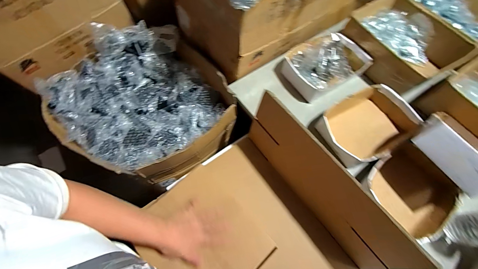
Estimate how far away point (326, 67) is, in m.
0.682
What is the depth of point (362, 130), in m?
0.595
